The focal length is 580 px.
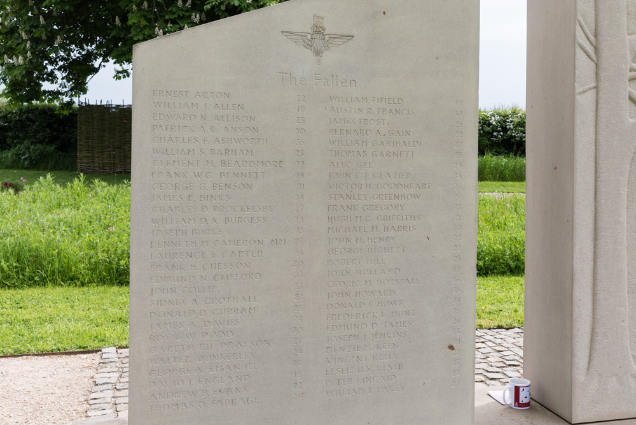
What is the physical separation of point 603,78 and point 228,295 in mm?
2725

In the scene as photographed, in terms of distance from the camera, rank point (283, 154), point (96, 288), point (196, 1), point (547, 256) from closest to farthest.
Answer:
point (283, 154)
point (547, 256)
point (96, 288)
point (196, 1)

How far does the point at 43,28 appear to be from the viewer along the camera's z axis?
14508 millimetres

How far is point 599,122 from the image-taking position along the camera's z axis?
373cm

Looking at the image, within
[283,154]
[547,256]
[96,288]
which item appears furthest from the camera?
[96,288]

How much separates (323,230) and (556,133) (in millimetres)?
1752

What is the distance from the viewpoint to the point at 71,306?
6523mm

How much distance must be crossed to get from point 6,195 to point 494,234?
8.38 meters

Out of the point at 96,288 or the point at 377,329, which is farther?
the point at 96,288

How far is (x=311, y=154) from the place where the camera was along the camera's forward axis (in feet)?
11.0

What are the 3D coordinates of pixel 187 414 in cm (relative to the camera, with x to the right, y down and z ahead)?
(-74, 114, 328)

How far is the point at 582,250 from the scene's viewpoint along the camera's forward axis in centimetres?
375

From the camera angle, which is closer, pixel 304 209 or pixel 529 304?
pixel 304 209

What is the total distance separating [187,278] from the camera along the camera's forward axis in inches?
127

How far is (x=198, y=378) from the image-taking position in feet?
10.8

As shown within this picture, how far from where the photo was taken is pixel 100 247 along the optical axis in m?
7.62

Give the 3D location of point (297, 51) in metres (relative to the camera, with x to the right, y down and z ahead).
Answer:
(-0.11, -0.91, 3.30)

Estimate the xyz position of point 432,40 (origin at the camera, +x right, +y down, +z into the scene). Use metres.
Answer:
(0.69, -1.04, 3.51)

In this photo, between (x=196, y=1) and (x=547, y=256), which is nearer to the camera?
(x=547, y=256)

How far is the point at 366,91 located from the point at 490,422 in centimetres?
232

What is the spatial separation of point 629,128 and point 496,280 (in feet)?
14.6

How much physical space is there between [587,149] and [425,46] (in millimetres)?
1257

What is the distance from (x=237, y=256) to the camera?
129 inches
